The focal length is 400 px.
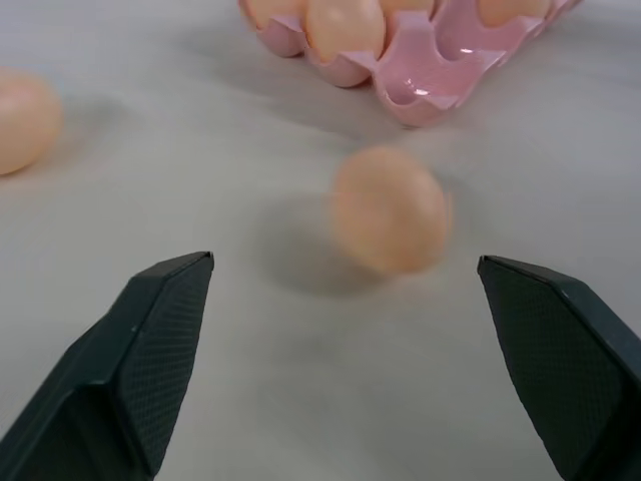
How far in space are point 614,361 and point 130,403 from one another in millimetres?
74

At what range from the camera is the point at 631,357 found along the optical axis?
59 millimetres

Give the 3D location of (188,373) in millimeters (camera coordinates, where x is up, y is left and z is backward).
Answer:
(-28, 28, -83)

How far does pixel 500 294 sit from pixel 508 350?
1.3 cm

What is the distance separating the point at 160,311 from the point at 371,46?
192 mm

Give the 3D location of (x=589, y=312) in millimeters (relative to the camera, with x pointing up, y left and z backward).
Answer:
(-12, -46, -67)

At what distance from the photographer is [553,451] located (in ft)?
0.231

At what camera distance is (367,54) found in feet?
0.693

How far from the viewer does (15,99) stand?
0.166 metres

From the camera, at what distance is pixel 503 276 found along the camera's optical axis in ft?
0.301

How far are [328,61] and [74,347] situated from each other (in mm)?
205

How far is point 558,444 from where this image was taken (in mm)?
69

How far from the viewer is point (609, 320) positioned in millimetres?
66

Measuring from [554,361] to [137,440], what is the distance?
73mm

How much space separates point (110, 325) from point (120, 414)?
0.046ft

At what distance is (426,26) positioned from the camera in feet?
0.680

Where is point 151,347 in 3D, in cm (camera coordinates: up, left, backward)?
(-1.8, 2.8, -6.6)

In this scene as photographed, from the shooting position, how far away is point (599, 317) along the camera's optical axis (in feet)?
0.216
